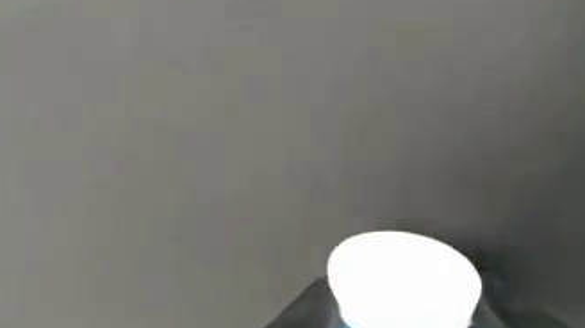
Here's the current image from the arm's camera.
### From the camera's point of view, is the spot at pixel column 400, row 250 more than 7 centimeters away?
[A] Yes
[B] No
[A]

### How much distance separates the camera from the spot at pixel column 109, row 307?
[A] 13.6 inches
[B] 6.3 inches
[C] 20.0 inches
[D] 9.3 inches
[B]

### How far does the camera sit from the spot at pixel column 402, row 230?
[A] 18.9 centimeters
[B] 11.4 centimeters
[B]

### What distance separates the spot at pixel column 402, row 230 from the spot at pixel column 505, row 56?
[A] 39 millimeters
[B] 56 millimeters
[A]

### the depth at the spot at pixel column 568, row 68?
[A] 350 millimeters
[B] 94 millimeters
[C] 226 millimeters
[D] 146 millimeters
[B]

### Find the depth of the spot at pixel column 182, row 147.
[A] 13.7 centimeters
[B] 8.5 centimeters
[A]

